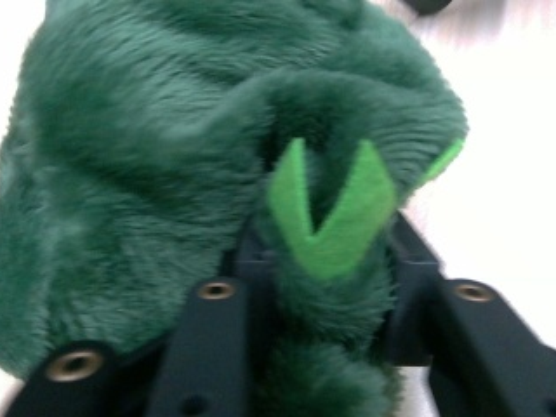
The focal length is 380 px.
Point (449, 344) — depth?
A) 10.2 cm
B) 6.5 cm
B) 6.5 cm

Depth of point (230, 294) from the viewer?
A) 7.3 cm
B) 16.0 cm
A) 7.3 cm

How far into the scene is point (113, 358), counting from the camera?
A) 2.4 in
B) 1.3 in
A) 2.4 in

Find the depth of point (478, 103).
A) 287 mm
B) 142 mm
B) 142 mm

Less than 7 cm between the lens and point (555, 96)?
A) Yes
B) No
B) No

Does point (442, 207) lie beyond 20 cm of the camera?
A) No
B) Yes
A) No

